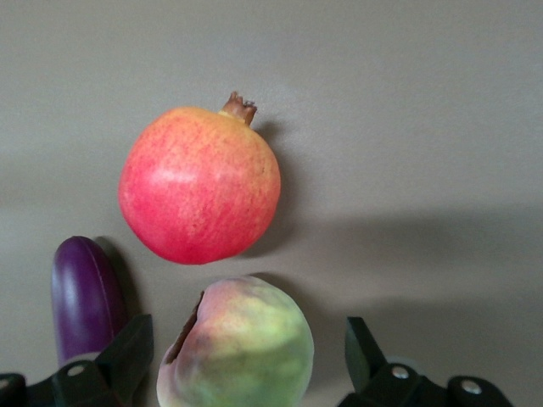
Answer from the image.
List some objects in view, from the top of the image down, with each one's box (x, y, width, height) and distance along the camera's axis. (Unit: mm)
- red pomegranate: [118, 92, 163, 173]; 137 mm
- purple eggplant: [52, 236, 77, 129]; 191 mm

